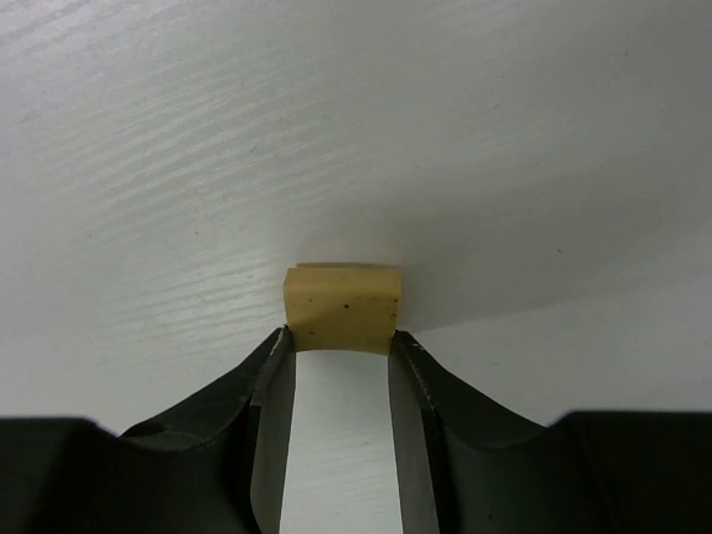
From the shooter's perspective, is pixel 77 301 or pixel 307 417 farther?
pixel 307 417

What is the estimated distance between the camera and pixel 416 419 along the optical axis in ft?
0.29

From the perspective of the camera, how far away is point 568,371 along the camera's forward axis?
160 millimetres

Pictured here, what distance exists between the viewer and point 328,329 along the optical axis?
0.14 meters

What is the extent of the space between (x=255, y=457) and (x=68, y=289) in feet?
0.34

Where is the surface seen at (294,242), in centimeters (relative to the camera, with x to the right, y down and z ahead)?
(-1.8, -0.7, 14.0)

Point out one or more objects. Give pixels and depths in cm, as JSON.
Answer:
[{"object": "tan eraser block", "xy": [343, 306], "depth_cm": 13.6}]

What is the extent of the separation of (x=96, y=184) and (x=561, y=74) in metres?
0.13

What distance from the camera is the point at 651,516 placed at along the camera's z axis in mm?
30

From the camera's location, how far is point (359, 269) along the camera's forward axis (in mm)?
139

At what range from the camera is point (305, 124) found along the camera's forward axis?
0.410 feet

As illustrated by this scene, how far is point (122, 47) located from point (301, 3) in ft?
0.15

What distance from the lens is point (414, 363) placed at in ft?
0.36

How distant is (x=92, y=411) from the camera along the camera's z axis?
0.569 ft

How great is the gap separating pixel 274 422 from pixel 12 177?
0.10 m

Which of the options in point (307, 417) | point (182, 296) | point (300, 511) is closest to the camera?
point (182, 296)

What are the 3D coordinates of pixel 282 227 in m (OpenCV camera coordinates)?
(-0.021, -0.011, 0.138)
